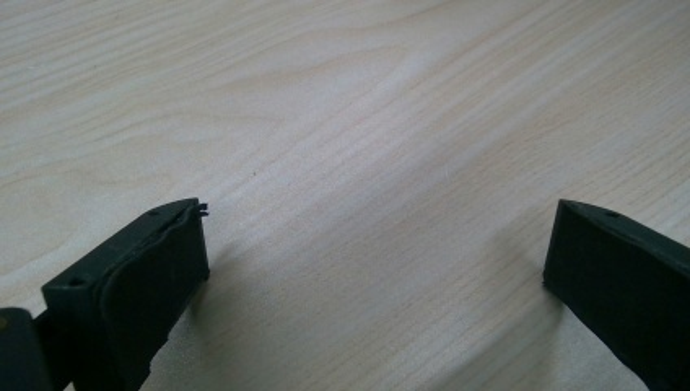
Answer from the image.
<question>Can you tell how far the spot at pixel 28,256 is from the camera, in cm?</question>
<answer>about 9.9 cm</answer>
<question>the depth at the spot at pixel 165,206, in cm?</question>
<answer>about 8.2 cm</answer>
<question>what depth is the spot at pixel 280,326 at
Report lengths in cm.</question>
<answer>about 9.1 cm</answer>
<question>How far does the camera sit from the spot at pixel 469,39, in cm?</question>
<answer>about 13.6 cm</answer>
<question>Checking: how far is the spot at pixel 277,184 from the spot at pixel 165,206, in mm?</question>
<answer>about 35 mm</answer>
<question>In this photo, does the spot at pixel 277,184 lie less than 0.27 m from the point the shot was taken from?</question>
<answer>yes</answer>
